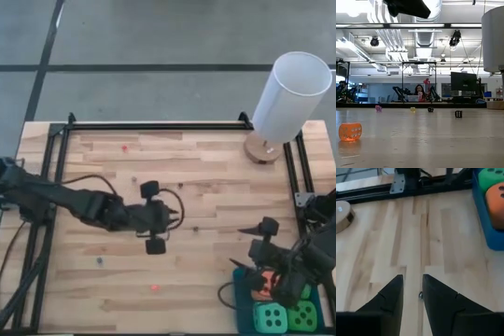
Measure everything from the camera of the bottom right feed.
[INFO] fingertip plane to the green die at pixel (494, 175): 12 inches
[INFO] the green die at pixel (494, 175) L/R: Right
